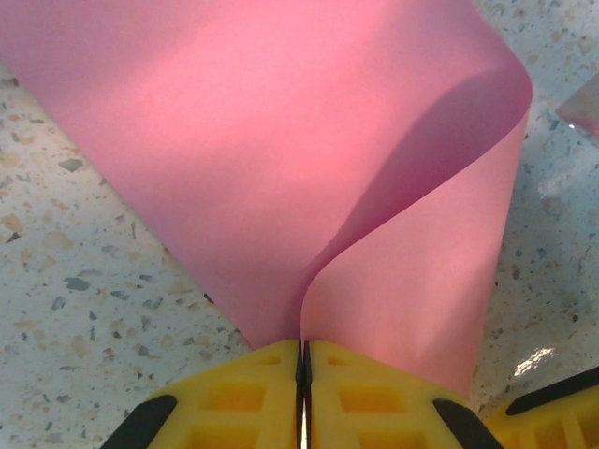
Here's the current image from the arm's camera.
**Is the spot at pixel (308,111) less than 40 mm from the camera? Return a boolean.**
False

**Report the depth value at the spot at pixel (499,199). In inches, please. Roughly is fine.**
4

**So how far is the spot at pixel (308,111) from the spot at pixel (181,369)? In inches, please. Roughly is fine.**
3

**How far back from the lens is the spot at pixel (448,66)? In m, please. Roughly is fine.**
0.09

